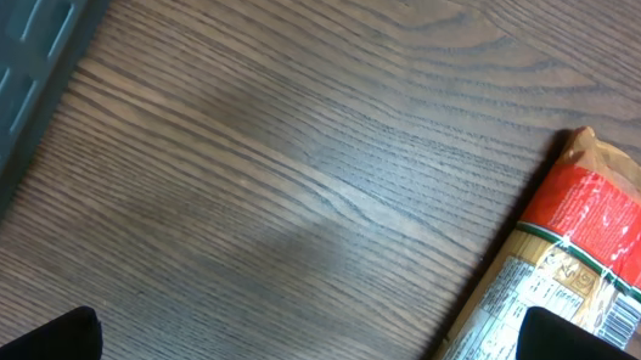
> Rotate the picture 90 degrees clockwise: which edge, top or bottom, is the barcode now closer to?
bottom
> Would pulling the barcode to the right bring it closer to the centre of the photo?
no
> Where would you grab the packet at [595, 247], its right or left side, to pull it out toward the nearest side edge of the image?
right
> For a narrow frame that holds only half the photo, right or left, which half should go in so the packet at [595, 247] is included?
right
